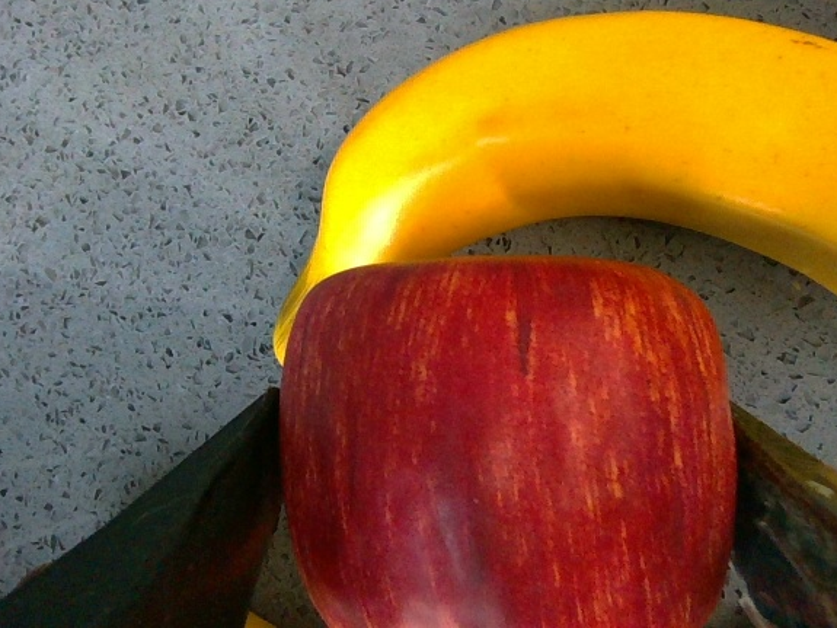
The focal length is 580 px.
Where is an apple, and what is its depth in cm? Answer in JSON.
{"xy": [510, 434], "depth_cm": 6.5}
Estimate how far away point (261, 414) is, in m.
0.09
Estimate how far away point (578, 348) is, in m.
0.07
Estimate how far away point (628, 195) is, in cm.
10.8
